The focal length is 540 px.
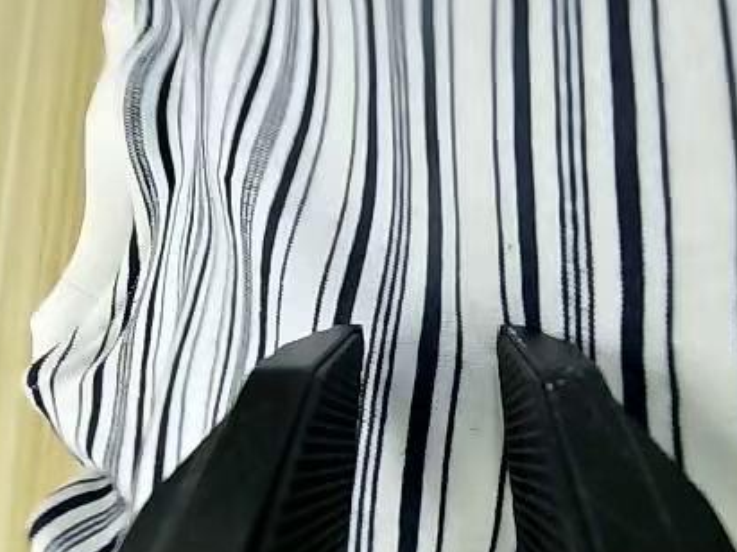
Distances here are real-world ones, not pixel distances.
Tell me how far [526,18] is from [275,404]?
0.272ft

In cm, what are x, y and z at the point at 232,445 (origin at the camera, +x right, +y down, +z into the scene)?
(-1.6, 2.0, 6.4)

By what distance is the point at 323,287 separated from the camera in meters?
0.132

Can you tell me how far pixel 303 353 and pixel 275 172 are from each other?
0.267 feet

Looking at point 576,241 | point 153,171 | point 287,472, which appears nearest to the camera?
point 287,472

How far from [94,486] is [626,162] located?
0.643ft

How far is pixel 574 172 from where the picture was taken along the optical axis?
0.301ft

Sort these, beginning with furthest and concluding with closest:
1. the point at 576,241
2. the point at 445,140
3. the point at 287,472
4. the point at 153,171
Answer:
the point at 153,171
the point at 445,140
the point at 576,241
the point at 287,472

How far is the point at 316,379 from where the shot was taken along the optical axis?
72 mm

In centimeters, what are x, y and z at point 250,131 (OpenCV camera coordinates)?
(-3.2, -4.0, 16.1)

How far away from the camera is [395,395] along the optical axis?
0.115 meters

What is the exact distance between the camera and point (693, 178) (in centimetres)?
7.7

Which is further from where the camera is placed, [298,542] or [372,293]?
[372,293]

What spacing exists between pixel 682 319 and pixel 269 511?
0.208 feet

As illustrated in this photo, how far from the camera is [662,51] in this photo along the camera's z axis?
0.270 ft

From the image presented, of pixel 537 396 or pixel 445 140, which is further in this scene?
pixel 445 140

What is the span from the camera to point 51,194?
0.275m

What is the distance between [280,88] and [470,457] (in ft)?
0.365

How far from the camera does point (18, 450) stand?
10.09 inches

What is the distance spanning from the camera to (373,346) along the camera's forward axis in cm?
12.0

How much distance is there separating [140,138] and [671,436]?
0.608 feet

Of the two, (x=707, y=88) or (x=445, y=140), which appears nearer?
(x=707, y=88)

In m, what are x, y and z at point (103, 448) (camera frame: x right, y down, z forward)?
(-0.088, 0.059, 0.194)
